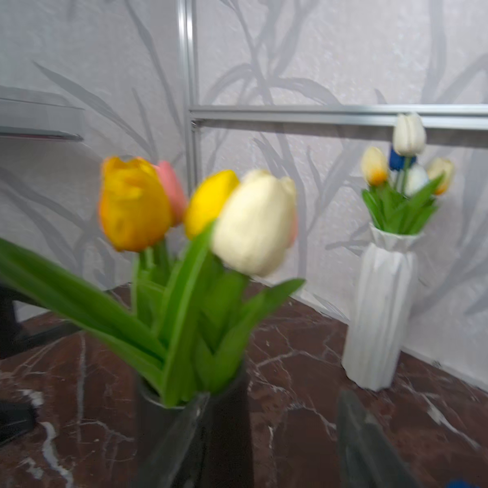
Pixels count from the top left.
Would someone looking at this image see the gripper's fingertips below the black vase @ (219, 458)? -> No.
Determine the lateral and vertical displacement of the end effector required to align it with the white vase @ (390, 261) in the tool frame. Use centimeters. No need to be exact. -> Shift 16 centimeters right and 10 centimeters down.
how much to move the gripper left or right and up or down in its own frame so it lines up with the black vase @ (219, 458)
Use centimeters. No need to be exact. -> Move the gripper 3 centimeters left and 10 centimeters down.
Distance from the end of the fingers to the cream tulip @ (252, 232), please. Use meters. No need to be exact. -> Close to 0.06 meters.
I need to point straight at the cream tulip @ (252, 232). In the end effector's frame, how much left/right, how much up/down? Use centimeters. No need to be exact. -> It's 1 centimeter left and 4 centimeters up.
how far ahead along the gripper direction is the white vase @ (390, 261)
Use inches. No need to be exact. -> 10 inches from the fingertips.
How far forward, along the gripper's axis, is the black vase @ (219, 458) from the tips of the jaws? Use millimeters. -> 36 millimeters forward.
